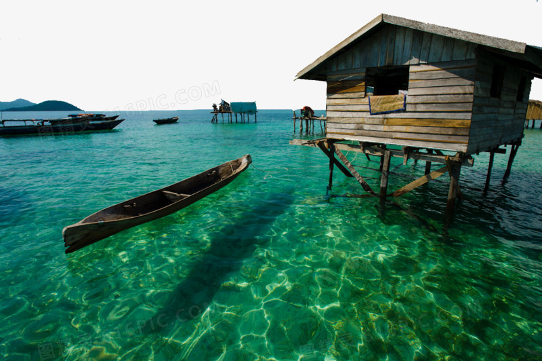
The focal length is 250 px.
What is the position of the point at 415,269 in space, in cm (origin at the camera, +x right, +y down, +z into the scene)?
(411, 251, 724)

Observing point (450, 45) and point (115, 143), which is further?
point (115, 143)

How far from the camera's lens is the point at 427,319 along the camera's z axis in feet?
18.6

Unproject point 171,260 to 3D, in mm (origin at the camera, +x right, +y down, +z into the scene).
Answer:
(-3150, 2510, 8031)

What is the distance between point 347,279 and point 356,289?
406mm

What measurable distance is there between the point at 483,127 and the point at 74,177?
73.6 feet

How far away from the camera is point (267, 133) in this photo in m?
47.9

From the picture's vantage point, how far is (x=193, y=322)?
578cm

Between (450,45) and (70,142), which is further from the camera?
(70,142)

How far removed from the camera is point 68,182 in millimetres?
16328

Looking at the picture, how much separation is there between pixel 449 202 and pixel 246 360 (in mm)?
8286

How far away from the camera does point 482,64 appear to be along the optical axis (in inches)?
296

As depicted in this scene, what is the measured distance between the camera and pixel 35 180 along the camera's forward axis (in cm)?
1697

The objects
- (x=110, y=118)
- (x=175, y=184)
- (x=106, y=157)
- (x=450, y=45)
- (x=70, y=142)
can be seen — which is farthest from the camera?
(x=110, y=118)

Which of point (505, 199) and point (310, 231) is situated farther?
point (505, 199)

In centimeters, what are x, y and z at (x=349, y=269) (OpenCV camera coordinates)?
(225, 254, 732)

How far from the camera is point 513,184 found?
1434 cm

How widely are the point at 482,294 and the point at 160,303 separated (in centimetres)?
798

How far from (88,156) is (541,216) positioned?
33.0 m

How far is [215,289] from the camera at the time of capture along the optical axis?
6.75m

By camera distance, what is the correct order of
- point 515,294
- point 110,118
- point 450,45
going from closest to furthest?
point 515,294 < point 450,45 < point 110,118

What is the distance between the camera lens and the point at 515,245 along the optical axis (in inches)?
329

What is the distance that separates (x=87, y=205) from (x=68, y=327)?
8.08m
